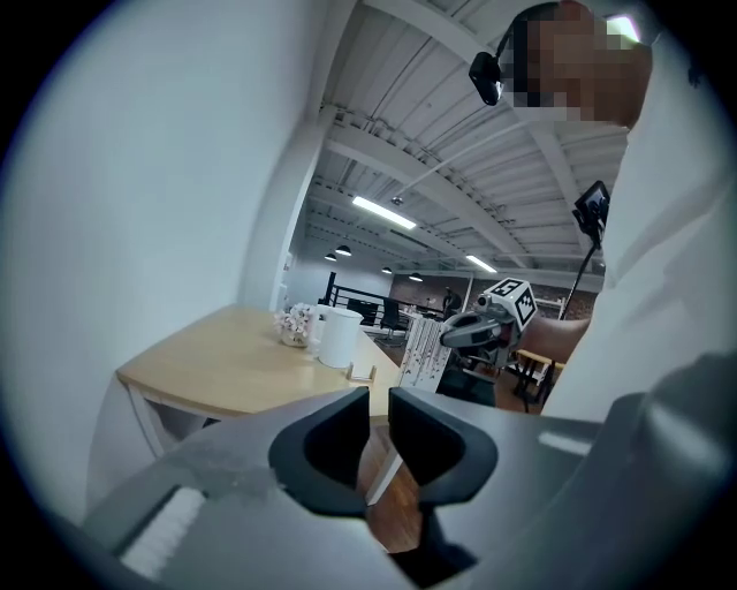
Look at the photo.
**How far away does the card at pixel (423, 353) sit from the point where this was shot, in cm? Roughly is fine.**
roughly 28 centimetres

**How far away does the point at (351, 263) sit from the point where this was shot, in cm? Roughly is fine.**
roughly 457 centimetres

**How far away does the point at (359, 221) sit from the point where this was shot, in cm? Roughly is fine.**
roughly 409 centimetres

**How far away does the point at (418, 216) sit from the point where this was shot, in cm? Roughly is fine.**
roughly 351 centimetres

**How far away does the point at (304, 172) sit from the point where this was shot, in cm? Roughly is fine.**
roughly 136 centimetres

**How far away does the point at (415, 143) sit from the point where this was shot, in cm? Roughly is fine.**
roughly 174 centimetres

